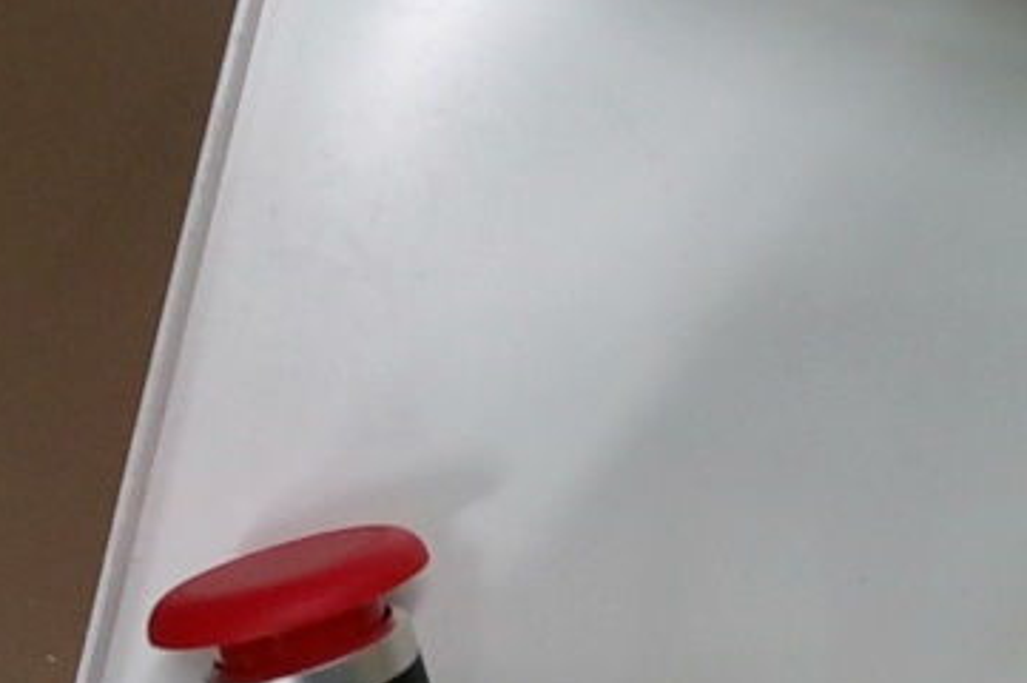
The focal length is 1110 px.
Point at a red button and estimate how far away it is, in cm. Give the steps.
Position in the image: (283, 610)
Edge pixels: (171, 648), (425, 563)
Span in pixels = √((425 − 171)² + (648 − 563)²) = 268 px
Real span ≈ 3.6 cm
Depth = focal length × real span ÷ span in pixels = 1110 × 3.6 ÷ 268 = 14.9 cm
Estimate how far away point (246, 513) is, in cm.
19.2
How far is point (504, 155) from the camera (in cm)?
19.2
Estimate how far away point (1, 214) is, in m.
0.314
